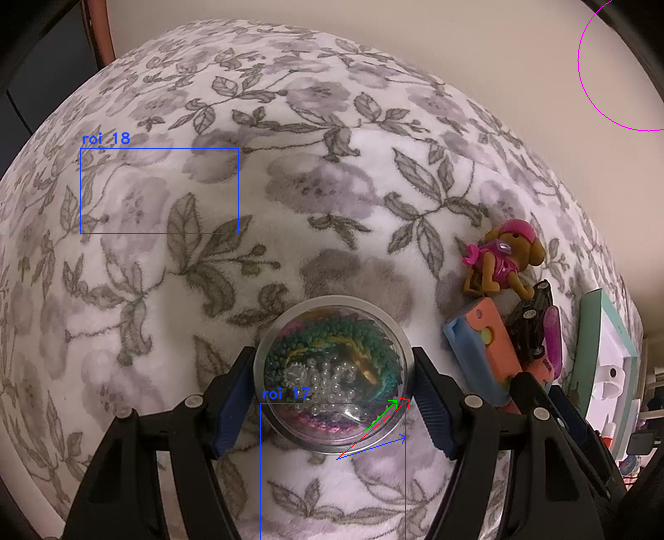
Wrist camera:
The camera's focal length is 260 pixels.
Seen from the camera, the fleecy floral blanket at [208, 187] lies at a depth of six inches.
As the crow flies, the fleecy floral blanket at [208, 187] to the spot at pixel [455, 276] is seven inches.
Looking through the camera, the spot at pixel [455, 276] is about six inches away.
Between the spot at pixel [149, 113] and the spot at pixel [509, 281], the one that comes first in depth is the spot at pixel [509, 281].
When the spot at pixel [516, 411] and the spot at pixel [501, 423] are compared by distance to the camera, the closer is the spot at pixel [501, 423].
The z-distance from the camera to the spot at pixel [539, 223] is eight inches.
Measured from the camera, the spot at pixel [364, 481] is four inches away.
